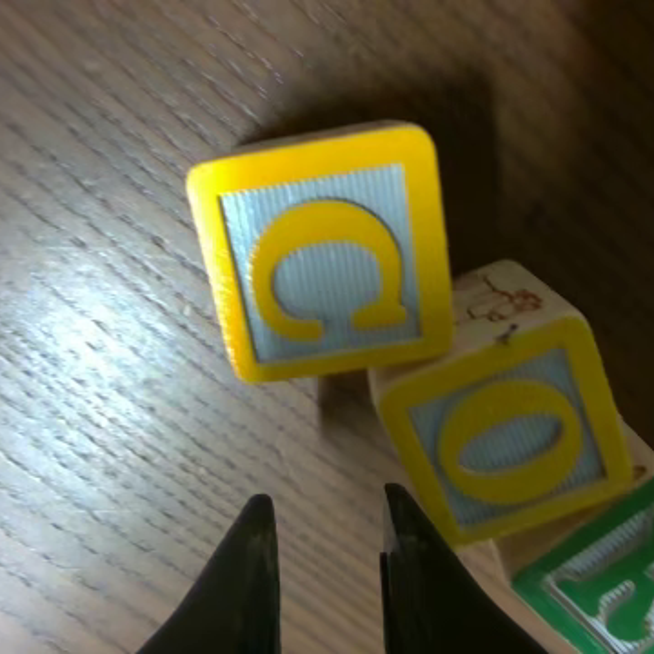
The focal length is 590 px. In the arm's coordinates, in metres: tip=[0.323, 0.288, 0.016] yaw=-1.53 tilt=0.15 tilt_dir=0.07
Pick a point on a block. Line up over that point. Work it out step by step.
Block: at (651, 574)
Going straight down, the gripper lands at: (312, 463)
Offset right in the image ≈ 0.052 m
Offset up in the image ≈ -0.001 m
Image right, in the arm's axes = (cos(yaw), sin(yaw)) = (cos(-1.53), sin(-1.53)) = (0.041, -0.999)
Image up, in the arm's axes = (-sin(yaw), cos(yaw)) = (0.999, 0.041)
Move = offset right × image right + offset up × image up = 0.052 × (0.041, -0.999) + (-0.001) × (0.999, 0.041) = (0.001, -0.052) m
New position = tip + move = (0.323, 0.288) + (0.001, -0.052) = (0.324, 0.236) m
Length of the move = √(0.001² + (-0.052)²) = 0.052 m
Already lined up (within 0.02 m)? 0.052 ≥ 0.02, so no
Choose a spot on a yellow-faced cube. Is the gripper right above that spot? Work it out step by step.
Yellow-faced cube: at (315, 206)
Going straight down, the gripper lands at: (312, 463)
Offset right in the image ≈ 0.001 m
Offset up in the image ≈ 0.054 m
Image right, in the arm's axes = (cos(yaw), sin(yaw)) = (cos(-1.53), sin(-1.53)) = (0.041, -0.999)
Image up, in the arm's axes = (-sin(yaw), cos(yaw)) = (0.999, 0.041)
Move = offset right × image right + offset up × image up = 0.001 × (0.041, -0.999) + 0.054 × (0.999, 0.041) = (0.054, 0.001) m
New position = tip + move = (0.323, 0.288) + (0.054, 0.001) = (0.377, 0.289) m
Length of the move = √(0.054² + 0.001²) = 0.054 m
Lined up (within 0.02 m)? 0.054 ≥ 0.02, so no
